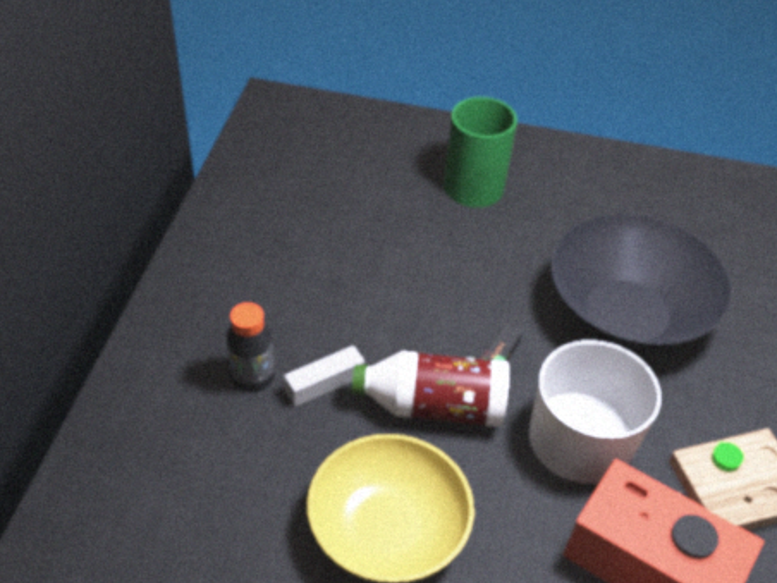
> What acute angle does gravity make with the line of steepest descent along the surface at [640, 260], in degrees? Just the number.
46
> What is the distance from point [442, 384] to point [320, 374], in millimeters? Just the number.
125
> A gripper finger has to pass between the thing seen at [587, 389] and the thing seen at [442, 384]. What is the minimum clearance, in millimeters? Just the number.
27
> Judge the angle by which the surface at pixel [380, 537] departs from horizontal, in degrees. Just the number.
0
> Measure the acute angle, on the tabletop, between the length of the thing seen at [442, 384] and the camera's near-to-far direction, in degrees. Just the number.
88
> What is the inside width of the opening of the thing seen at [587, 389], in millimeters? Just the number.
105
